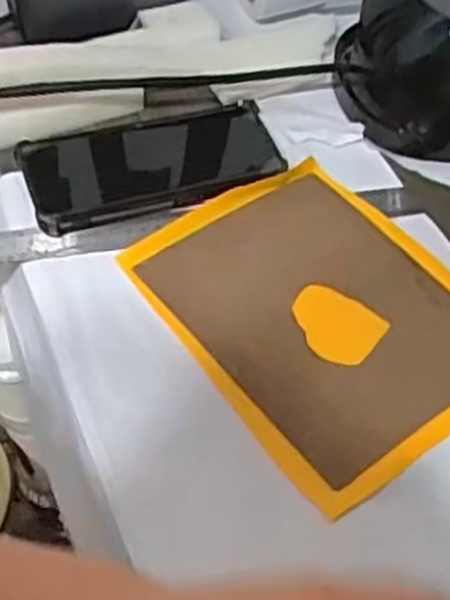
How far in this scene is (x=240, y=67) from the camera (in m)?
0.587

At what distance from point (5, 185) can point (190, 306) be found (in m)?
0.176

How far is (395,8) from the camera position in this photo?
56.4cm

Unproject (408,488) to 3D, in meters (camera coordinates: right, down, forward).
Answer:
(0.095, 0.097, 0.391)

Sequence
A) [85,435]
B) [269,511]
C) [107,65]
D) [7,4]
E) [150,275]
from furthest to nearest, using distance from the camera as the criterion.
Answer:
[7,4]
[107,65]
[150,275]
[85,435]
[269,511]

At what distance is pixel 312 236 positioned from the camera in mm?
509

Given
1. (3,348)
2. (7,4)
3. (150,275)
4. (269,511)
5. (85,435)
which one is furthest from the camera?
(3,348)

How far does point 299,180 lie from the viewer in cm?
54.8

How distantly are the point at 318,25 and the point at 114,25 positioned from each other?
15.9 cm

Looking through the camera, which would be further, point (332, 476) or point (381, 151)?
point (381, 151)

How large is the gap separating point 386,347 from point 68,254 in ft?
0.680

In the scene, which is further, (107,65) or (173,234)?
(107,65)

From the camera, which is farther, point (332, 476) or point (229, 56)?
point (229, 56)

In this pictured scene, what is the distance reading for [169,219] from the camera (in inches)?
20.40

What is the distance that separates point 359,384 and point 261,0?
0.351 meters

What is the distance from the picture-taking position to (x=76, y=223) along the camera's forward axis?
0.515 meters

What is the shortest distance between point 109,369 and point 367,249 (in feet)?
0.593

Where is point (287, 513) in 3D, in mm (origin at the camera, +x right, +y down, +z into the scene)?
(32, 110, 390)

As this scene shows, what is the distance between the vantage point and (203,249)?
505 mm

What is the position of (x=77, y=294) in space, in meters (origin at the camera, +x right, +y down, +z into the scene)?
(-0.088, -0.002, 0.484)

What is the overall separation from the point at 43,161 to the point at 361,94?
0.338 metres

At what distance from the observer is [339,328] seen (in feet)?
1.511

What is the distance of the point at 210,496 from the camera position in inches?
15.80
